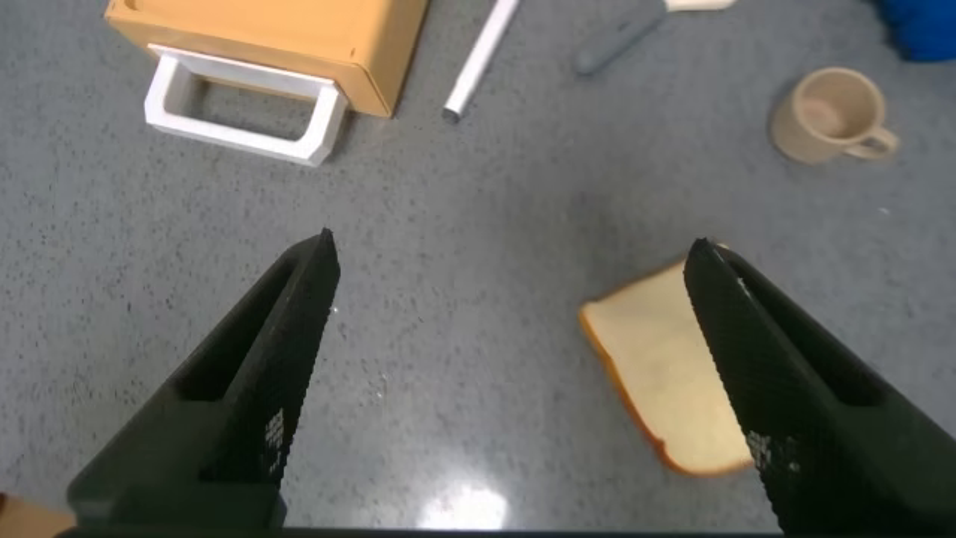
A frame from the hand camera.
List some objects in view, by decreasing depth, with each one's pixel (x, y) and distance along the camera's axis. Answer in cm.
- white marker: [453, 102]; 36.6 cm
- gray handled utensil: [611, 41]; 36.3 cm
- beige mug: [832, 112]; 33.6 cm
- bread slice: [647, 334]; 32.2 cm
- orange box with white handle: [339, 54]; 30.9 cm

